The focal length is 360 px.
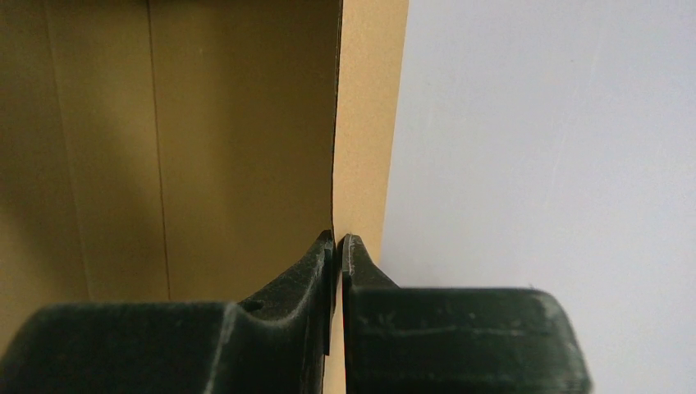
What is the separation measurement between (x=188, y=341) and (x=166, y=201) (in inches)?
9.25

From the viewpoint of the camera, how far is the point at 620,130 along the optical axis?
42.6 cm

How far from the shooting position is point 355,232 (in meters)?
0.143

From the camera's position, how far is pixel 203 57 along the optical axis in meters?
0.209

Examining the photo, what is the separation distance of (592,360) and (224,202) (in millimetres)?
599

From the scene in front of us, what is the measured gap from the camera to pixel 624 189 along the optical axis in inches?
17.54

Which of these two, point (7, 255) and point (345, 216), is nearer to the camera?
point (345, 216)

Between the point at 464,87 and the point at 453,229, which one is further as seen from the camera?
the point at 453,229

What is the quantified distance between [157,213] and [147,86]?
83mm

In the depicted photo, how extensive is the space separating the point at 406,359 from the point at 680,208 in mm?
563

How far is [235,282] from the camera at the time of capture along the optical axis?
0.766ft

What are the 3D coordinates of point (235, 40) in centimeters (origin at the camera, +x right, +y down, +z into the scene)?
(-6.9, -8.9, 20.3)

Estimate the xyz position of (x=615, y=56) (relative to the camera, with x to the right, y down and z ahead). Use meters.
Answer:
(0.300, -0.159, 0.404)

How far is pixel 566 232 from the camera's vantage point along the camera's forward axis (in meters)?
0.492

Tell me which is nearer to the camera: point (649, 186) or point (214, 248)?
point (214, 248)

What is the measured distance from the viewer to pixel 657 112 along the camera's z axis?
0.406 m

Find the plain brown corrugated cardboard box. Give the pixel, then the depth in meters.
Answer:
(205, 148), 0.223 meters

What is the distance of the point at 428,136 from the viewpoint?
532 millimetres
